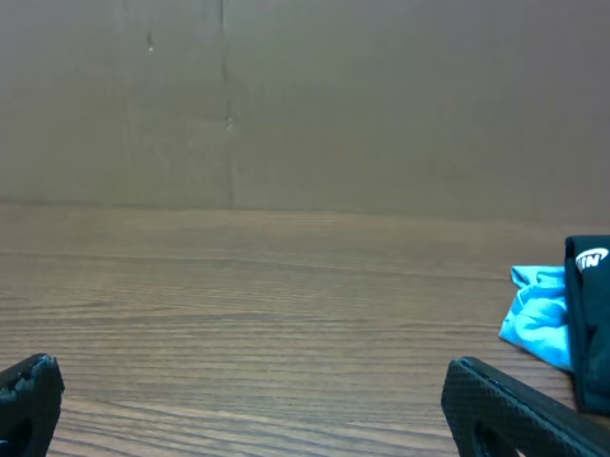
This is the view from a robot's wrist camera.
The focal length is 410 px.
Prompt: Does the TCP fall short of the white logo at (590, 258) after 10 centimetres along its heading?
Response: Yes

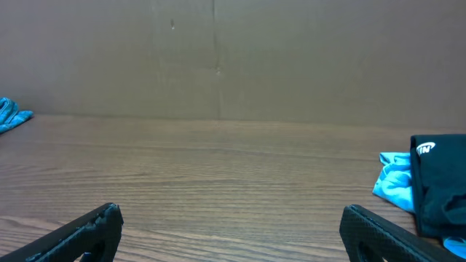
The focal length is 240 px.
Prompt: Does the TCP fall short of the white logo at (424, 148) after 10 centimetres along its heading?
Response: Yes

